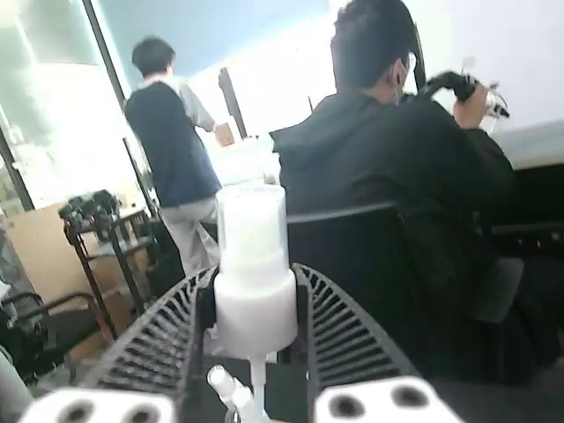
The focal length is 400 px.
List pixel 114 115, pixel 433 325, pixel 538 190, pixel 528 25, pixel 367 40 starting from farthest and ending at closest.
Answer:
1. pixel 114 115
2. pixel 528 25
3. pixel 538 190
4. pixel 367 40
5. pixel 433 325

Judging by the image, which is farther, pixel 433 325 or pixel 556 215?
pixel 556 215

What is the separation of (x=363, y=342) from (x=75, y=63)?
10.174 feet

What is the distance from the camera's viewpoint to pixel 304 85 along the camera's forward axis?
7.170 ft

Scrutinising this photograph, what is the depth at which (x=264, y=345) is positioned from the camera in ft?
0.394

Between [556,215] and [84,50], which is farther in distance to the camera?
[84,50]

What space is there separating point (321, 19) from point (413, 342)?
1779 mm

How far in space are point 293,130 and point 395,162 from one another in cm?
23.8

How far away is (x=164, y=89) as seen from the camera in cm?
168.9

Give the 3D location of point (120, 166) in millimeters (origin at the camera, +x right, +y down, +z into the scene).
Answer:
(-1099, -282, 2810)

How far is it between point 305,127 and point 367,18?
23.2 centimetres

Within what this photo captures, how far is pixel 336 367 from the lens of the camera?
0.293ft

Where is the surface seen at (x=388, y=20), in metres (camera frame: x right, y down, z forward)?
(0.211, -0.353, 0.758)

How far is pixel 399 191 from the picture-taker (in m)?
0.665

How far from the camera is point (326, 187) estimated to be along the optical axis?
0.714 metres

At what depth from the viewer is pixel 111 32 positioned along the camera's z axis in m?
2.654

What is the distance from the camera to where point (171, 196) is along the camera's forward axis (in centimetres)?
176.5

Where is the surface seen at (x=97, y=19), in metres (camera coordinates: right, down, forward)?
(-1.185, -1.239, 2.649)

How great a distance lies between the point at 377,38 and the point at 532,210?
88.9 cm

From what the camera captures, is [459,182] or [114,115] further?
[114,115]

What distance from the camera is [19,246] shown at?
2117mm

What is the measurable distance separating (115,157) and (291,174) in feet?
7.605

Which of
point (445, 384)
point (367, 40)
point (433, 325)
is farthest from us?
point (367, 40)
